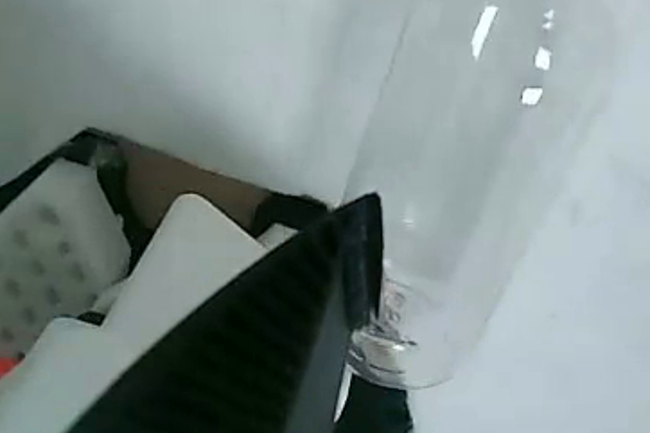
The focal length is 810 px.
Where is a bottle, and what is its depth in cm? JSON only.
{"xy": [501, 61], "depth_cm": 18.2}
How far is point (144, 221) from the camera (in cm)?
20.7
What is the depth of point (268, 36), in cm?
18.3
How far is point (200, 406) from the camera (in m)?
0.09
